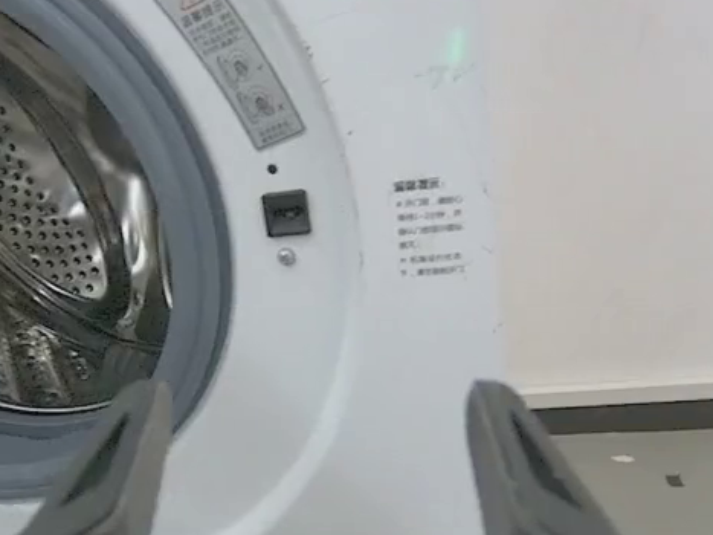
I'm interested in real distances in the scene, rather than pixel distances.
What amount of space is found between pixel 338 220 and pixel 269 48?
0.270 ft

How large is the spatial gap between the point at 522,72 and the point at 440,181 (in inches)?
19.30

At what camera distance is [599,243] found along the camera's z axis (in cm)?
85.1

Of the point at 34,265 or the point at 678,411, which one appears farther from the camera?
the point at 678,411

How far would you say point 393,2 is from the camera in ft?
1.029

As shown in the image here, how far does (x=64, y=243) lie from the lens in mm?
752

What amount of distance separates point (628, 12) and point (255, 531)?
1.984ft

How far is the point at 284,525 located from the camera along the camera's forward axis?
0.419 meters

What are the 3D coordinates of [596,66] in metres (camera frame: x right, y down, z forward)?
(0.233, -0.194, 0.780)

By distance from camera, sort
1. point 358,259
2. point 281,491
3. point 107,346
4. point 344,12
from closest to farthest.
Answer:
point 344,12 → point 358,259 → point 281,491 → point 107,346

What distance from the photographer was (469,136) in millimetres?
330

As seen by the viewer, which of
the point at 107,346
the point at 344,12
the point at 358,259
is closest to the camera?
the point at 344,12

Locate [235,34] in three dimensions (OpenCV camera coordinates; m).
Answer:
(-0.053, -0.101, 0.340)

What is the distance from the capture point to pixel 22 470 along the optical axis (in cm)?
44.6

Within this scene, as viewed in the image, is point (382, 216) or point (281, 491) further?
point (281, 491)

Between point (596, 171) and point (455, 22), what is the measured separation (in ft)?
1.805

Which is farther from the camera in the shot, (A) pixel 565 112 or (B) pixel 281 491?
(A) pixel 565 112

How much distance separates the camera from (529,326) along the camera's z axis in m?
0.894

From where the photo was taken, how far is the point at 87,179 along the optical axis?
0.719 metres

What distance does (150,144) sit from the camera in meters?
0.358

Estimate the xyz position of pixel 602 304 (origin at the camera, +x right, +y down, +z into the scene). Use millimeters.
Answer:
(281, 45, 881)

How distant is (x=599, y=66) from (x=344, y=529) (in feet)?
1.828
